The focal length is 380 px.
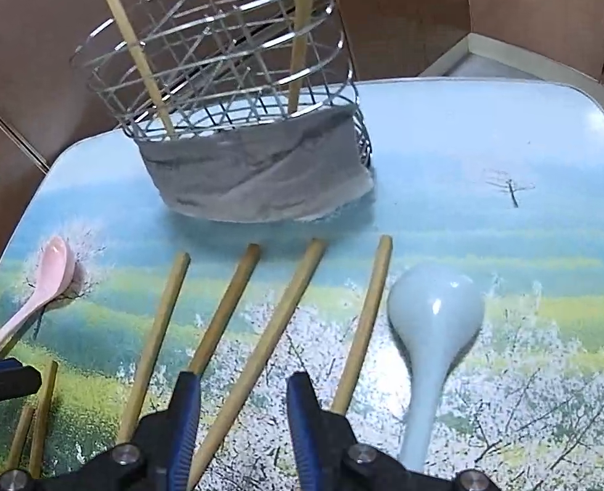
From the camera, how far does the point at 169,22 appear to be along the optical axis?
0.420m

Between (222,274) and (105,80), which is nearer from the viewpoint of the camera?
(222,274)

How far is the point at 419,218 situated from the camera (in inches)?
8.55

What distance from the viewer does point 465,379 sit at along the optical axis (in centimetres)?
15.9

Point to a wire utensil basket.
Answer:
(225,45)

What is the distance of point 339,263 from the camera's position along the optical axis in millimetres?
213

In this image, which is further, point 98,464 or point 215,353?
point 215,353

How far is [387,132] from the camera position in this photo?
265mm

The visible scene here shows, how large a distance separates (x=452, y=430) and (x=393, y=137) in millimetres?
194

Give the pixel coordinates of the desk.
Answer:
(588, 163)

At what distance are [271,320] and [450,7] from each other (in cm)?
106.3

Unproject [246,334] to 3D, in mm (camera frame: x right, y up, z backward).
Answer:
(-30, -48, -202)

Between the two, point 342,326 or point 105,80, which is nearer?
point 342,326

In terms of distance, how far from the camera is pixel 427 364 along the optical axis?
15.2 cm

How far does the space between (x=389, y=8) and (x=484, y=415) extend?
811mm

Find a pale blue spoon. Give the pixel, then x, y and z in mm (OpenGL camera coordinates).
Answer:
[431,335], at (58, -38, -157)

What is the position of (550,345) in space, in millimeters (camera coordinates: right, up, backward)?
(127, -45, -155)

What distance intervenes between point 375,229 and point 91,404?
0.678 ft

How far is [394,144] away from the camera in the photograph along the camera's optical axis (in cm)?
25.7

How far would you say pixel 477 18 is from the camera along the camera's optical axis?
3.045 feet
